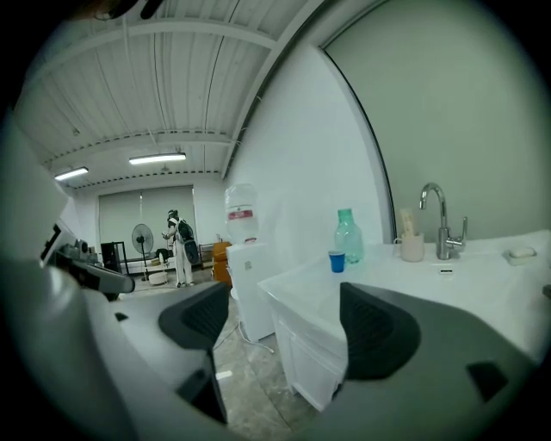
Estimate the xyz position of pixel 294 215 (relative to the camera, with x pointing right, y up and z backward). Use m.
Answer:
(0.130, 0.017, -1.078)

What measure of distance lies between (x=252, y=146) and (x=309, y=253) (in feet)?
5.504

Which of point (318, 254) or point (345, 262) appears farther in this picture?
point (318, 254)

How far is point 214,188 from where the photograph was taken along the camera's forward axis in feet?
12.135

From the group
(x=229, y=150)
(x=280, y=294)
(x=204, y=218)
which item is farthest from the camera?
(x=204, y=218)

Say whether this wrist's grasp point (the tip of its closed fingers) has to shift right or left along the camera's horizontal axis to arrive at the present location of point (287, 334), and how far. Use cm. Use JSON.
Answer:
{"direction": "right", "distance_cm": 3.6}

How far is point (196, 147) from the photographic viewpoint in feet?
7.969

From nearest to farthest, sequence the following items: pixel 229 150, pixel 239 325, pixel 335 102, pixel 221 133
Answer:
pixel 335 102, pixel 239 325, pixel 221 133, pixel 229 150

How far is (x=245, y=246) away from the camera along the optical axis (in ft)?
3.151

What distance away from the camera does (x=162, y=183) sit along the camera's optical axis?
118.88 inches

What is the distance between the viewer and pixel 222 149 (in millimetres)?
2739

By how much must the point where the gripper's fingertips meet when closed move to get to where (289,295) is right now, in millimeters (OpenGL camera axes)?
(38, -162, -224)

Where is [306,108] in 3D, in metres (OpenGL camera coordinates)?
(0.208, 0.821, -0.805)

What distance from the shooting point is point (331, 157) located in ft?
2.285

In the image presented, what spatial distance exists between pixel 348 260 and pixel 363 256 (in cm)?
8.4

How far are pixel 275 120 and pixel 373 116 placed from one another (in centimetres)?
96.5

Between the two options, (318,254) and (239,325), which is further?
(239,325)

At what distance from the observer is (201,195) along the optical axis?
3.510 m

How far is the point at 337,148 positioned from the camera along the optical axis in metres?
0.653

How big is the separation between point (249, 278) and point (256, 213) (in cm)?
52.7

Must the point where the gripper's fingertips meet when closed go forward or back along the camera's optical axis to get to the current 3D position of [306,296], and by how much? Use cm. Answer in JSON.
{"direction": "forward", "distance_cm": 20.8}

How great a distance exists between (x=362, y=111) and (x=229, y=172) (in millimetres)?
3353

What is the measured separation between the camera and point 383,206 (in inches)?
20.96

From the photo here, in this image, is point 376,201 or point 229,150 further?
point 229,150

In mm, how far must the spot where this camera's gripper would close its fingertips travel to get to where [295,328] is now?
250

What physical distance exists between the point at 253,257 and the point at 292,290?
2.107ft

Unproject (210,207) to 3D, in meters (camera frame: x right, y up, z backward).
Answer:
(-2.009, 0.314, -3.600)
